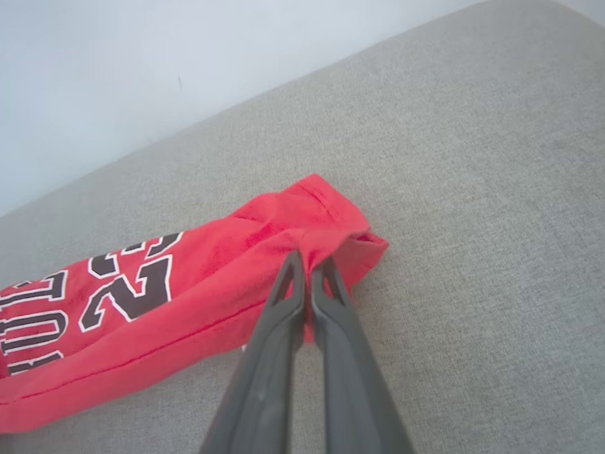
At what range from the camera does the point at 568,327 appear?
0.154m

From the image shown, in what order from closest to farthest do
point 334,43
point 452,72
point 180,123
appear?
point 452,72
point 334,43
point 180,123

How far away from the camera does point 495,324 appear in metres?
0.166

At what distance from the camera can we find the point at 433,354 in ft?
0.555

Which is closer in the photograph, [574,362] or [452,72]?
[574,362]

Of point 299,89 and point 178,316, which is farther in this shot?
point 299,89

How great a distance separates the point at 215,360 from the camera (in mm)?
213

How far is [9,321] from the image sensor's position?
0.247m

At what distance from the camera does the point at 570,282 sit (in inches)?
6.46

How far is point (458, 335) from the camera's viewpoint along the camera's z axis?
0.169 meters

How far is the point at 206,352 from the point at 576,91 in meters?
0.336

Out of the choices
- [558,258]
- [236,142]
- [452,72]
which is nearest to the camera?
[558,258]

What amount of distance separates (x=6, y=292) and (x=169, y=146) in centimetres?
23.3

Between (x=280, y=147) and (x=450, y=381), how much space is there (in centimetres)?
24.9

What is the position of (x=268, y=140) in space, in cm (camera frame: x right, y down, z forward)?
(-3.4, -9.0, 33.1)

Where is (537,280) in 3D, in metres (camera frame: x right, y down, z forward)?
(0.139, 0.031, 0.170)

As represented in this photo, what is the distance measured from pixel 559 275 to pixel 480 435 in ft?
0.335

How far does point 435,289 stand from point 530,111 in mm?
171

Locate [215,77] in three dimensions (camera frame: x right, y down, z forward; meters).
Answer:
(-0.144, -0.251, 0.544)

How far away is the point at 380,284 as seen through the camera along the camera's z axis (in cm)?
19.9

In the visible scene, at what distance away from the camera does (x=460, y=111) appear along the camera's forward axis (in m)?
0.260

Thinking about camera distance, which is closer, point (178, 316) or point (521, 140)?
point (178, 316)

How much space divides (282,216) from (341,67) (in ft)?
0.795
